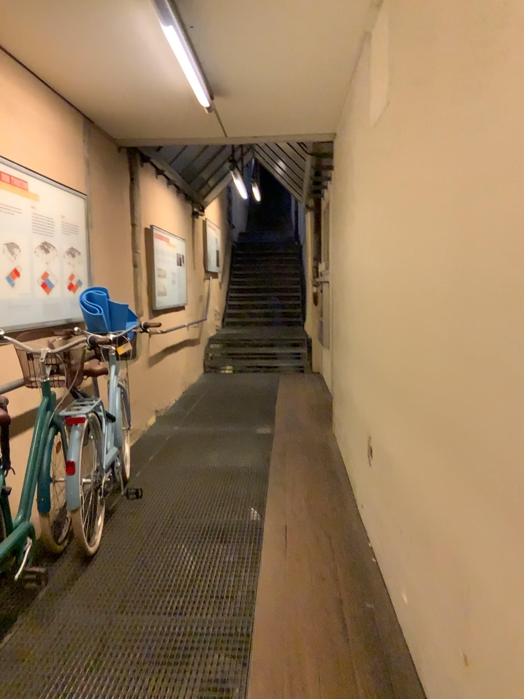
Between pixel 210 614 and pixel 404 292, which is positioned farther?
pixel 210 614

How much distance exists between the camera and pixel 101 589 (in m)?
2.62

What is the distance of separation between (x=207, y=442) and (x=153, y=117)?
252 centimetres

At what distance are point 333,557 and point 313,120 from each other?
3104mm

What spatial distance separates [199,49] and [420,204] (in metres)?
1.82

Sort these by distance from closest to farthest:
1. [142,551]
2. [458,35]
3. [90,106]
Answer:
[458,35], [142,551], [90,106]

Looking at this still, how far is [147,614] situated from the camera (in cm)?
237

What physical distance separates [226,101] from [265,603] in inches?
120

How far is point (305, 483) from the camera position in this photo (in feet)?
12.7

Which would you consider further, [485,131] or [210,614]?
[210,614]

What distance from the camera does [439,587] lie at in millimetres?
1669

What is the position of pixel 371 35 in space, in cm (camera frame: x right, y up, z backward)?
(55, 152, -287)

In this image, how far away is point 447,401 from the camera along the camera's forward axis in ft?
5.25

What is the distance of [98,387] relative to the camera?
10.2 ft

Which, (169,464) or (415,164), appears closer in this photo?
(415,164)

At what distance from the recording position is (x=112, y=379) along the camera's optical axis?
11.5 feet

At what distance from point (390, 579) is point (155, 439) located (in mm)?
2841

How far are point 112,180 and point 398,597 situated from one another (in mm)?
3889

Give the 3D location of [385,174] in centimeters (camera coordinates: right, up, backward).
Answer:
(55, 74, -256)

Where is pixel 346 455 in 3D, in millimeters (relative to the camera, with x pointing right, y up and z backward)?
(570, -758, -3850)

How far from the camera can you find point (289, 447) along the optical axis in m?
4.56

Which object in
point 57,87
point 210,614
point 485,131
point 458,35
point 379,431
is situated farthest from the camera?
point 57,87

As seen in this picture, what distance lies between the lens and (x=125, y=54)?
122 inches
